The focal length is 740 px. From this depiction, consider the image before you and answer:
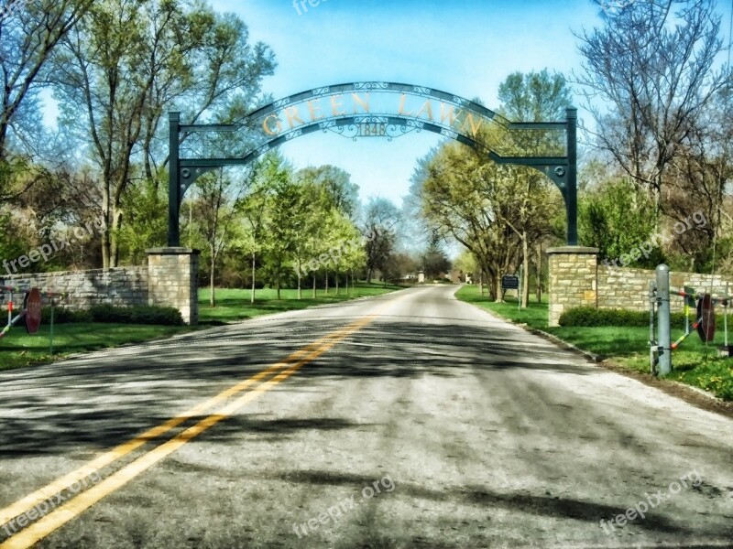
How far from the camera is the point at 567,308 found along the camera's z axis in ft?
79.9

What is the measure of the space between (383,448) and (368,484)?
97 centimetres

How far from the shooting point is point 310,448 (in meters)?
5.30

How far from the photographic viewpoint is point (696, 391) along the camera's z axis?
30.1 feet

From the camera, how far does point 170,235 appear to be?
25609 millimetres

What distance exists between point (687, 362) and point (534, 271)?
204 ft

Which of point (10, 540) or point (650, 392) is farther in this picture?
point (650, 392)

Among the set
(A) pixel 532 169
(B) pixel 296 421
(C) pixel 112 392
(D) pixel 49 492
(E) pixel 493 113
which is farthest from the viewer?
(A) pixel 532 169

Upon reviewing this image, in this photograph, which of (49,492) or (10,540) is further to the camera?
(49,492)

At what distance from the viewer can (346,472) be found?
4656 mm

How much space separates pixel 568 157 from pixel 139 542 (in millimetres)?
23243

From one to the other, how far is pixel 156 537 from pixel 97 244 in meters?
52.3

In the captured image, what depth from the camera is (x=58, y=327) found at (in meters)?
20.7

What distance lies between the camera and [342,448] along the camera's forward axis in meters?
5.33

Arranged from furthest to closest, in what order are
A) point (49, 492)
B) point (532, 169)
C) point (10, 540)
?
point (532, 169), point (49, 492), point (10, 540)

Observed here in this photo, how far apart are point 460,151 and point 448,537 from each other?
4433 centimetres

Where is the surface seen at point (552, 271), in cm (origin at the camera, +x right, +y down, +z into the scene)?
(620, -11, 2466)

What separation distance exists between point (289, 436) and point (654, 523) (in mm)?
2777

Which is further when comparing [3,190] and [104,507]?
[3,190]

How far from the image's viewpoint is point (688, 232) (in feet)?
150

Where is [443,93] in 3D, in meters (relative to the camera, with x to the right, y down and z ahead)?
(2.71, -6.41, 26.28)

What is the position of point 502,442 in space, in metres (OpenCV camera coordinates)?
(1.04, 1.29, 5.68)

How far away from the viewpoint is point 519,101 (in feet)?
141
